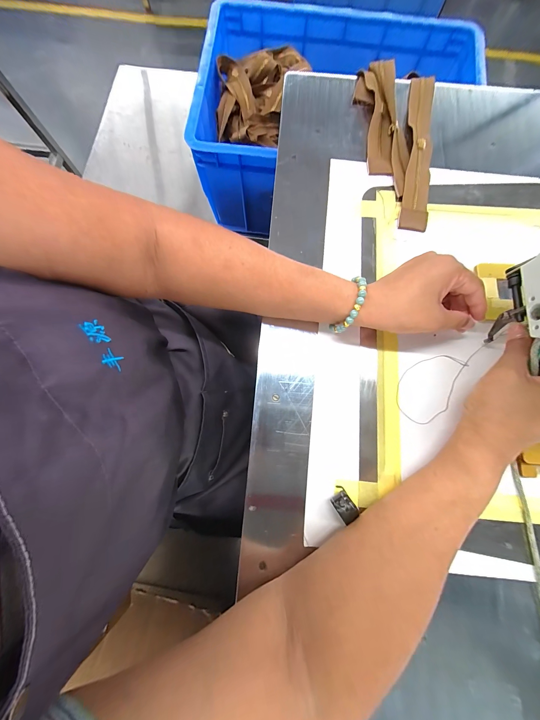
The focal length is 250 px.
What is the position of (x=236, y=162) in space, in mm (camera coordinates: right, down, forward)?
(-59, -343, 434)

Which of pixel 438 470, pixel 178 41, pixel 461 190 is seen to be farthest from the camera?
pixel 178 41

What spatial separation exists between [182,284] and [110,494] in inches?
7.29

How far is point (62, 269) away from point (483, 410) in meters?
0.349

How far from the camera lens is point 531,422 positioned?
0.661 feet

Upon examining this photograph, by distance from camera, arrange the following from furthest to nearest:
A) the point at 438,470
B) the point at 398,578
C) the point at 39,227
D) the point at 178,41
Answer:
the point at 178,41, the point at 438,470, the point at 398,578, the point at 39,227

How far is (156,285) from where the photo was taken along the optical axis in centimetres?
25.2

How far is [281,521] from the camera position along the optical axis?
0.932ft

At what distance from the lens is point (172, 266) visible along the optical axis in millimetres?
233

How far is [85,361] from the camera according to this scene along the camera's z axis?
156mm

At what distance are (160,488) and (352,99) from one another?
0.536 metres

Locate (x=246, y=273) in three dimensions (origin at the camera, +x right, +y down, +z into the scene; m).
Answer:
(-0.022, -0.082, 0.234)

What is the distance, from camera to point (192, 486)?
13.64 inches

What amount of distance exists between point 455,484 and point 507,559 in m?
0.126

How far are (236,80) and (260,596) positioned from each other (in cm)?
78.9

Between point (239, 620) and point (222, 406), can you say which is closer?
point (239, 620)

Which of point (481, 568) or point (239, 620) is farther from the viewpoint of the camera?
point (481, 568)

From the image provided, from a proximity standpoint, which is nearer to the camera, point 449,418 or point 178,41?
point 449,418

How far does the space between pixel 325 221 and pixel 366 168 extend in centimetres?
10.2

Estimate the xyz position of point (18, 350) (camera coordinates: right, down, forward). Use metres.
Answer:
(-0.131, -0.005, 0.130)

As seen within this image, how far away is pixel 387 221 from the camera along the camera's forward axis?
31.3 cm

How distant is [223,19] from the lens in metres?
0.494

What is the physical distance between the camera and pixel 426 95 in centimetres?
35.6
